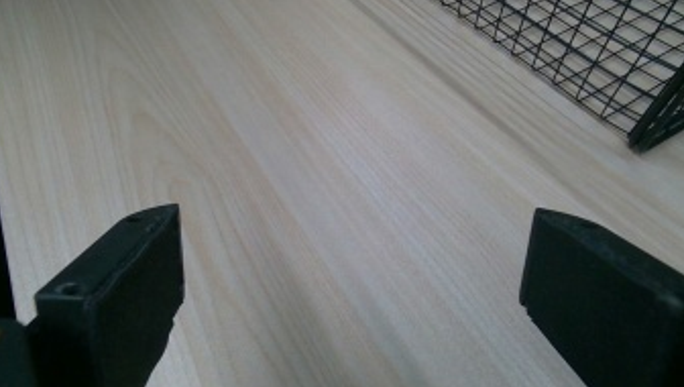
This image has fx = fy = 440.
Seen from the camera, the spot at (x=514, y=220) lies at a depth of 175 millimeters.
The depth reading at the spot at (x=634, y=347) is 70 millimeters.
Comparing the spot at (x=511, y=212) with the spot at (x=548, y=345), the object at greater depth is the spot at (x=511, y=212).
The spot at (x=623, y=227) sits 172 millimeters from the camera.
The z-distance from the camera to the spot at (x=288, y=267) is 165 millimeters.
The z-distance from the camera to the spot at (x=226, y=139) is 202 millimeters.
